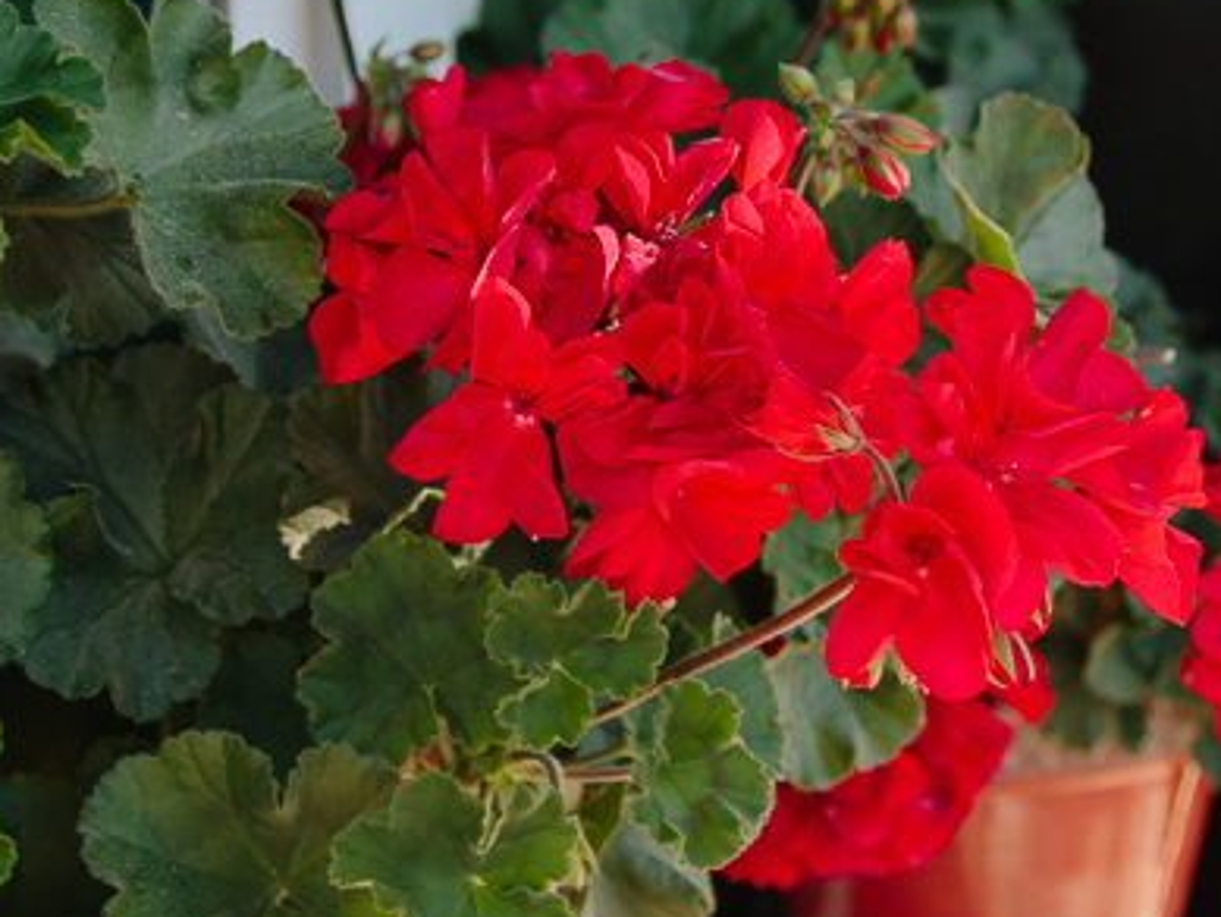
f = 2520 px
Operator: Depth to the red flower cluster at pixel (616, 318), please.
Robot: 510 millimetres.
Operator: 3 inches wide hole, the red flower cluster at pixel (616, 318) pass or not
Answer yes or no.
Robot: No.
